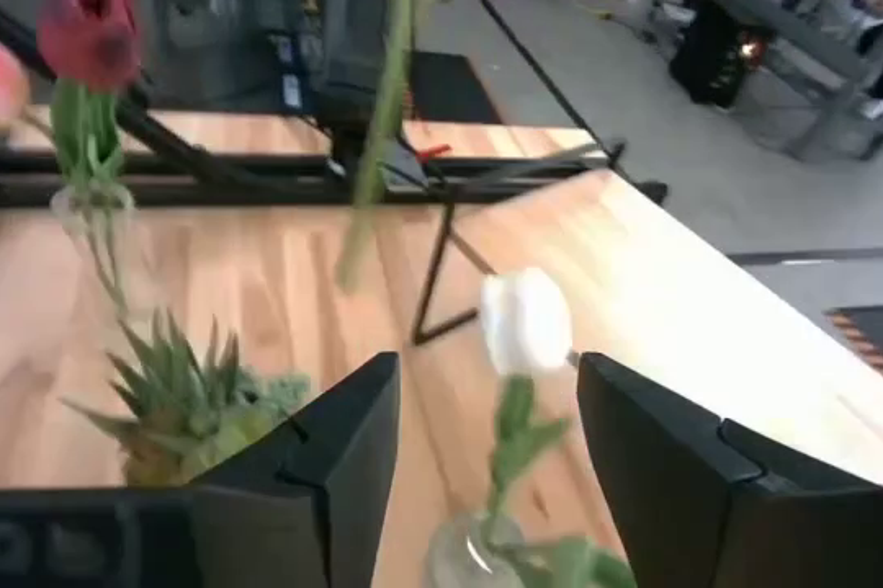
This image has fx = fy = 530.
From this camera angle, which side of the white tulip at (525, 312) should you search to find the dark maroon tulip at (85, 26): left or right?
left
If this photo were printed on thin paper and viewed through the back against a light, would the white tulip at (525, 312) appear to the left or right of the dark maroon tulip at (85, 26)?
left
